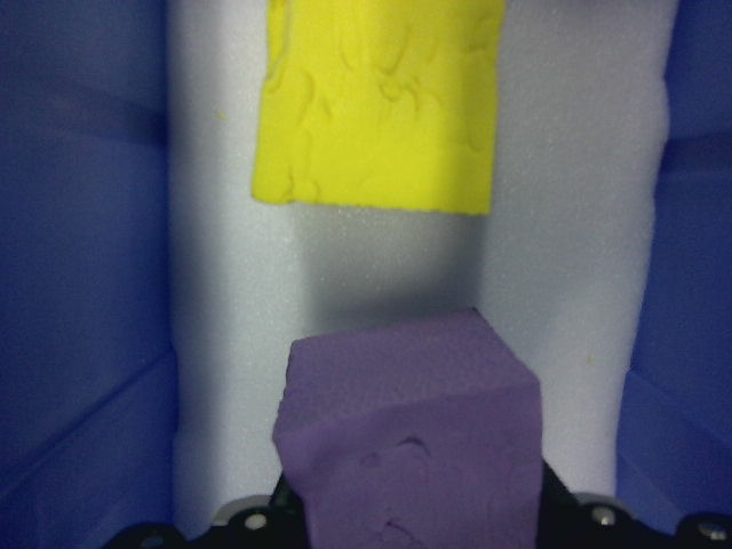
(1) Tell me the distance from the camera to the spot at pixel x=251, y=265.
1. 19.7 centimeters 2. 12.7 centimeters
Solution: 1. 19.7 centimeters
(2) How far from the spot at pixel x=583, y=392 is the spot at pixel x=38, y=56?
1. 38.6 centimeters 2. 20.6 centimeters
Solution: 2. 20.6 centimeters
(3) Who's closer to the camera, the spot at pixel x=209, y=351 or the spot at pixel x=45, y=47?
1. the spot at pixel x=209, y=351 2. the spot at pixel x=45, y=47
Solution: 2. the spot at pixel x=45, y=47
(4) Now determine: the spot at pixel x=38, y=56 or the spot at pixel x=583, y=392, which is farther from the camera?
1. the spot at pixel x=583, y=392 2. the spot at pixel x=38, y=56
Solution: 1. the spot at pixel x=583, y=392
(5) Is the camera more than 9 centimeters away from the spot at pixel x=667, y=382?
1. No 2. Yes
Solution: 2. Yes
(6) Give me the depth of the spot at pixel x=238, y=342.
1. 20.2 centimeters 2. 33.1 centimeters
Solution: 1. 20.2 centimeters
